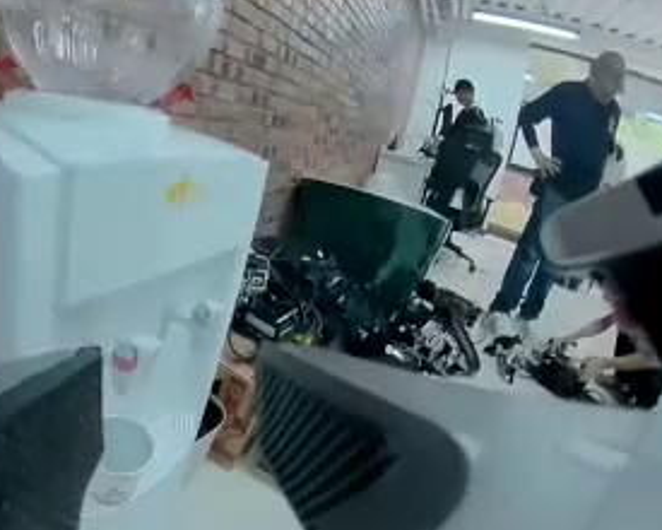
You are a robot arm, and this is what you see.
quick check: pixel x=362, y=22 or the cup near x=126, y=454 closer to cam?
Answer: cup near x=126, y=454
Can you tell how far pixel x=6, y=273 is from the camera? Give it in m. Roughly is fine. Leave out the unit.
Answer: 0.16
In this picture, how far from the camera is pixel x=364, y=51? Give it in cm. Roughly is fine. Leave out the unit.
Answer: 199
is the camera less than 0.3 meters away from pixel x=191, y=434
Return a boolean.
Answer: false
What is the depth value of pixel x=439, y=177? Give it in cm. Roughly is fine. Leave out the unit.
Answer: 308
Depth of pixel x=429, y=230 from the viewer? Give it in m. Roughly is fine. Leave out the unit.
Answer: 1.55
